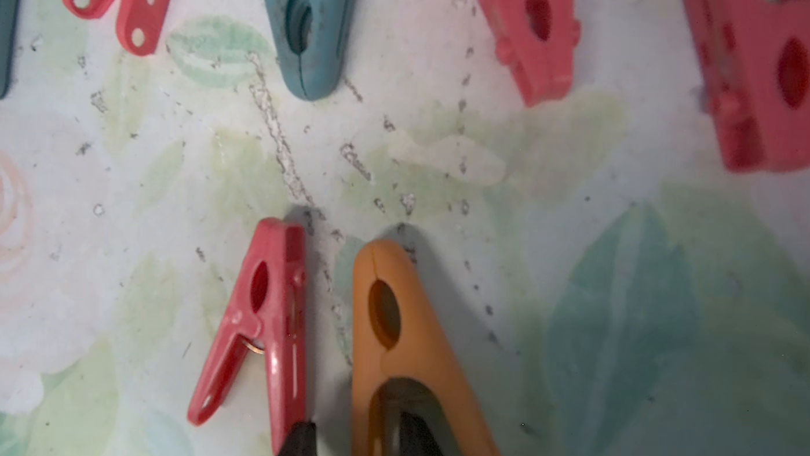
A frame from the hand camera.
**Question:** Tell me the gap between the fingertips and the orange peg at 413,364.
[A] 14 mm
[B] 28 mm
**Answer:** B

